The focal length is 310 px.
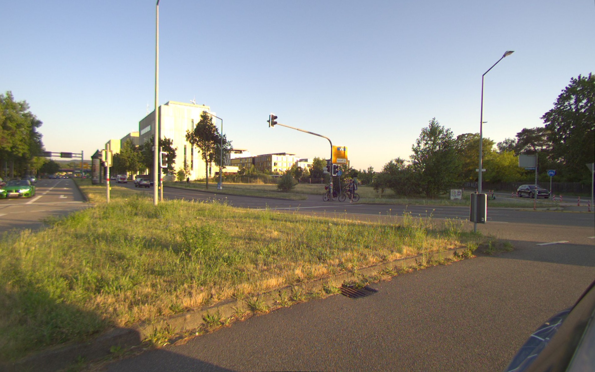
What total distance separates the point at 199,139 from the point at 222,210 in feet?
110

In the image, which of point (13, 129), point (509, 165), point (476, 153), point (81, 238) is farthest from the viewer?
point (476, 153)

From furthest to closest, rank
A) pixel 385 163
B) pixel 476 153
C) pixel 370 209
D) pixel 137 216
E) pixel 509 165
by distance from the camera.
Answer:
1. pixel 476 153
2. pixel 509 165
3. pixel 385 163
4. pixel 370 209
5. pixel 137 216

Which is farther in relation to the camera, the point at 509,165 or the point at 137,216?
the point at 509,165

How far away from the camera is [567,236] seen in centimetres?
885

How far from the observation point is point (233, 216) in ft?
35.1

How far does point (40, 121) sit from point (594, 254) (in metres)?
63.8

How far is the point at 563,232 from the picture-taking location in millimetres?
9805

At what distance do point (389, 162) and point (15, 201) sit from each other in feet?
99.4

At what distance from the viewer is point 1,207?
16575 millimetres

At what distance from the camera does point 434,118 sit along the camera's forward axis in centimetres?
3070

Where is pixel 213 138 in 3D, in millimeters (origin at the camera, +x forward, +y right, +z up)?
(44478, -11586, 6162)

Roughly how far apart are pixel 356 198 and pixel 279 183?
14.9 metres

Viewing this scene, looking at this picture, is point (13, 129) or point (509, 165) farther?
point (509, 165)

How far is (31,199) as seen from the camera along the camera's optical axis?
22.2m

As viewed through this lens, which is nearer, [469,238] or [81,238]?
[81,238]

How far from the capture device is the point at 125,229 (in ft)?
24.4

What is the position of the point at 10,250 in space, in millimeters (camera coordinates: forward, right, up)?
(5201, -4788, -1111)

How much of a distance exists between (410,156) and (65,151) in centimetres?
7716

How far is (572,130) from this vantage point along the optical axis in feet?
189

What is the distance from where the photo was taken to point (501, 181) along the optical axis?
223 feet

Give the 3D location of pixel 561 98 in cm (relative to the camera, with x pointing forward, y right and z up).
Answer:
(5343, 4657, 1409)

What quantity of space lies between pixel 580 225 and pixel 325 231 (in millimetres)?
10645
